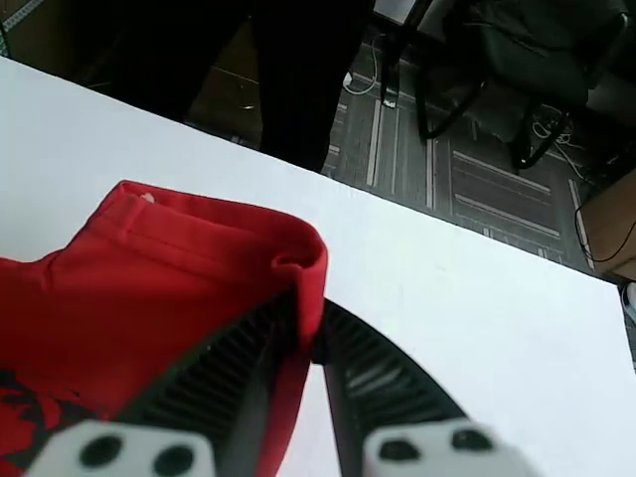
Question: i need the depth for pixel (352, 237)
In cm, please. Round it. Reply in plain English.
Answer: Along the camera's viewing axis, pixel (352, 237) is 48 centimetres out.

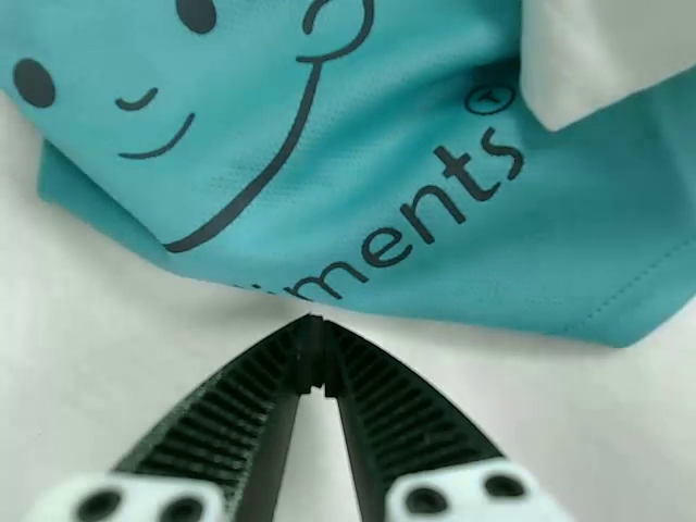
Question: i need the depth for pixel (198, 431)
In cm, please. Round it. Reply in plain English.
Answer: Along the camera's viewing axis, pixel (198, 431) is 9 centimetres out.

